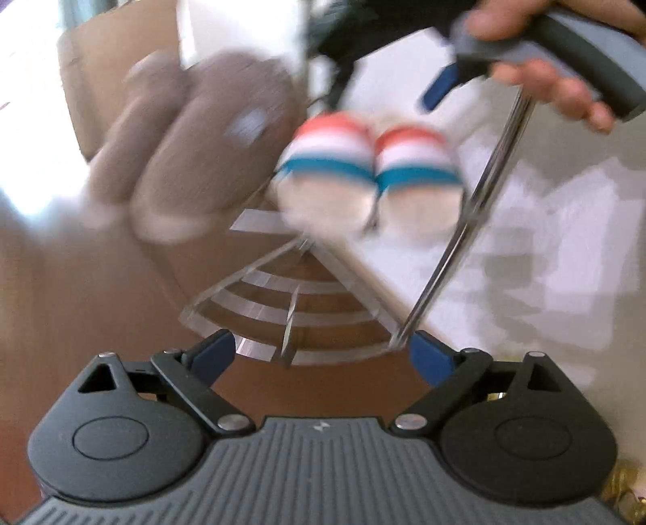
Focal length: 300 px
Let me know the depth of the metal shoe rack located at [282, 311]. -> Looks like 65.1 centimetres.
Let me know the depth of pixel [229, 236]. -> Looks like 76.6 centimetres.
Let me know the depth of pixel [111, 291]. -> Looks like 63.9 centimetres.
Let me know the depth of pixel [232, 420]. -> Looks like 6.1 centimetres.
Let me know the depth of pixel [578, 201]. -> Looks like 27.1 centimetres.
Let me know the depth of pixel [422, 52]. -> Looks like 35.2 centimetres.
